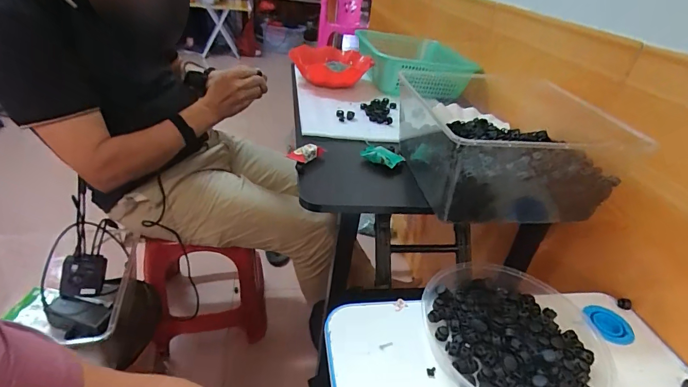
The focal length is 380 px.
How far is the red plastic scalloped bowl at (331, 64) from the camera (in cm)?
101.2
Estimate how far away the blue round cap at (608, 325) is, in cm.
56.2
